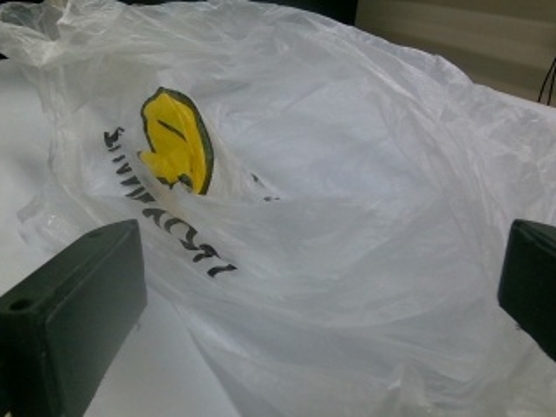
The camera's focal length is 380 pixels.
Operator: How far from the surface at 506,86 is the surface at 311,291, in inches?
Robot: approx. 57.9 inches
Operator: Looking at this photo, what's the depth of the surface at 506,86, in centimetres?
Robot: approx. 132.5 centimetres
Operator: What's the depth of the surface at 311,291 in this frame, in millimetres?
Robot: approx. 191 millimetres
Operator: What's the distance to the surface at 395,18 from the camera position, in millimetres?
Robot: approx. 1535 millimetres
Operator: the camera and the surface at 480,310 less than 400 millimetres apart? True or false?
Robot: true
